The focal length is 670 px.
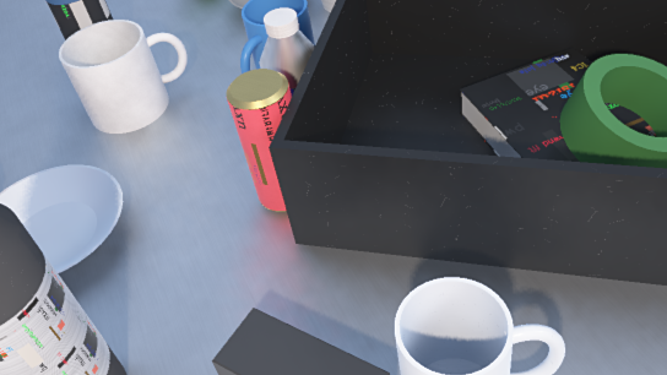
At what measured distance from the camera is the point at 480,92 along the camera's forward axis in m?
0.668

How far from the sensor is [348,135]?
2.297 feet

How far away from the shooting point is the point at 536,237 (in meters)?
0.526

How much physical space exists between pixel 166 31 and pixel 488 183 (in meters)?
0.565

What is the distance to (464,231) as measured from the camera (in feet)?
1.778

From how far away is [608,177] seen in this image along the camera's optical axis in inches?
18.18

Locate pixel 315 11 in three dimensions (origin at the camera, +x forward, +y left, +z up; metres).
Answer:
(0.883, 0.023, 0.232)

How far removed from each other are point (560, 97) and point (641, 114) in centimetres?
8.0

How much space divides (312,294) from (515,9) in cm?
37.6

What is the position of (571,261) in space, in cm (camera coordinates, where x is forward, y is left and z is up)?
(53.6, -19.1, -5.9)

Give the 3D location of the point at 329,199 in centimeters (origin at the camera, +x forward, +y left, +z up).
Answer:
(55.5, 0.3, -0.9)

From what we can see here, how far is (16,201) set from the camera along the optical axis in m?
0.682

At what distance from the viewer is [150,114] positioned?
75.9 cm

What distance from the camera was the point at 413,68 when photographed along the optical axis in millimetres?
764

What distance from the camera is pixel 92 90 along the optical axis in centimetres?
71.7
